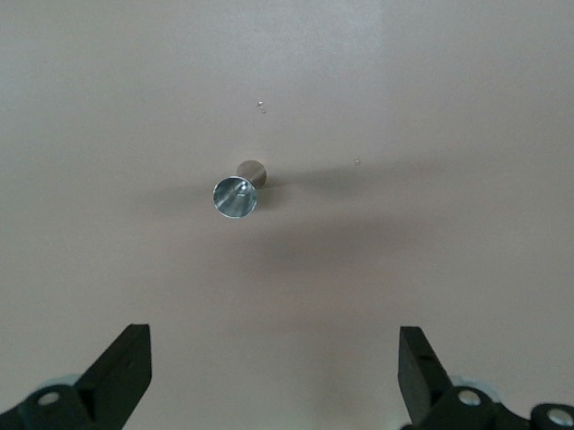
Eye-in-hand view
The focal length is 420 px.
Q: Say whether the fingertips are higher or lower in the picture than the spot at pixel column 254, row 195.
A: lower
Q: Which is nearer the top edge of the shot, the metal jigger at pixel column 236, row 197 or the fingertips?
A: the metal jigger at pixel column 236, row 197
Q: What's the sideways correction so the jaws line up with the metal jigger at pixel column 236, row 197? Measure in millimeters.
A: 64 mm left
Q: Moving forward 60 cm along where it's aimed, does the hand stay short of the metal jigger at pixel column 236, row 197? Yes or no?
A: no
